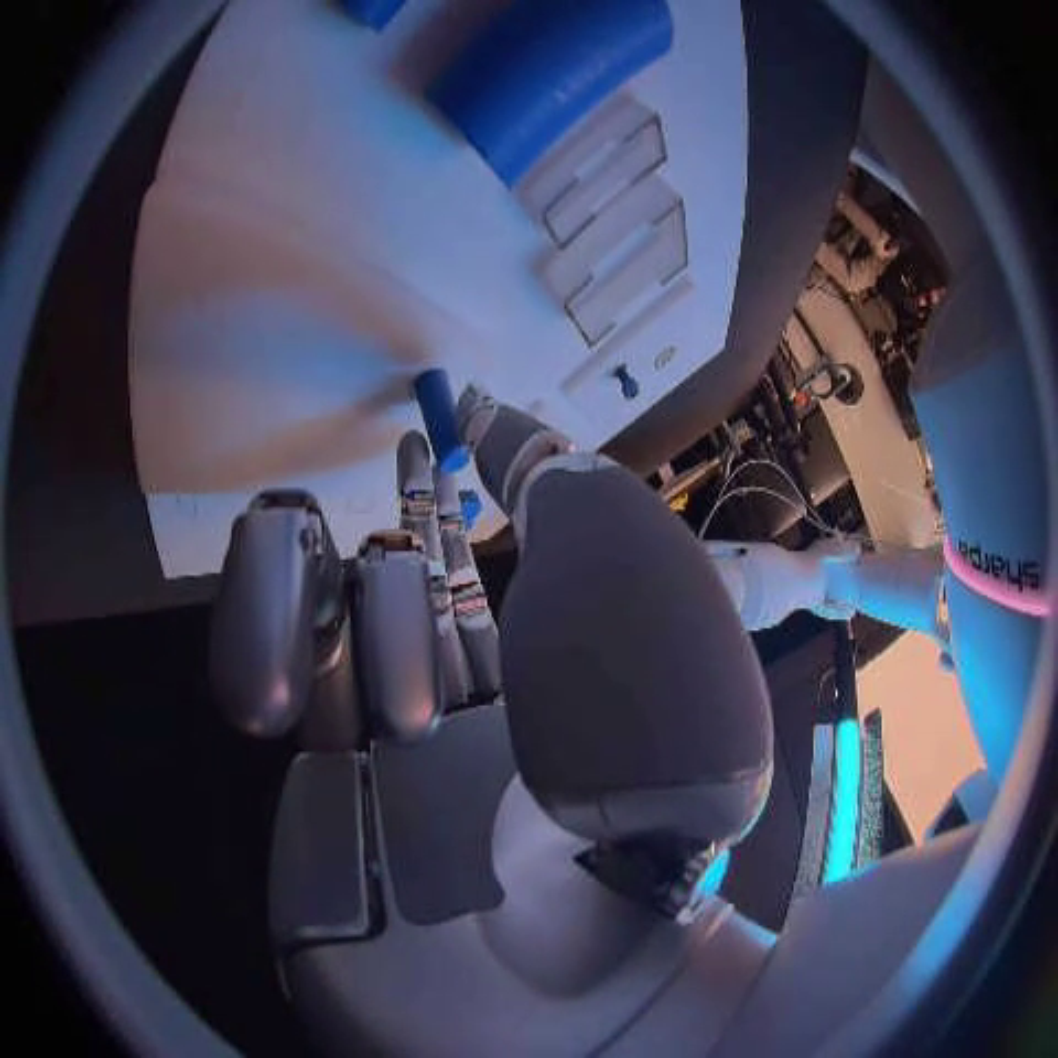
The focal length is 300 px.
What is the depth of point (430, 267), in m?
0.092
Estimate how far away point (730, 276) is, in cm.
16.3
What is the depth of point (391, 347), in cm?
11.1
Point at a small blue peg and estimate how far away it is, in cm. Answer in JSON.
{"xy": [439, 411], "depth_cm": 11.9}
